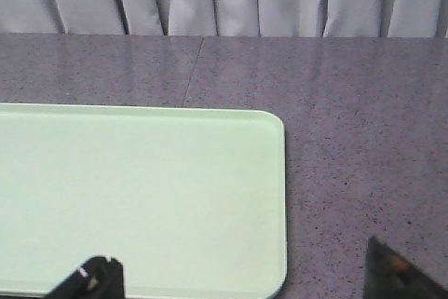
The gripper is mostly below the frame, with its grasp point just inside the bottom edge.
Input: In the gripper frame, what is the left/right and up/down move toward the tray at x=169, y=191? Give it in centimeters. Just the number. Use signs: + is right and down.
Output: [-6.5, 11.3]
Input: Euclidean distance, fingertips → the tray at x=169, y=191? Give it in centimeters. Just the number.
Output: 33.1
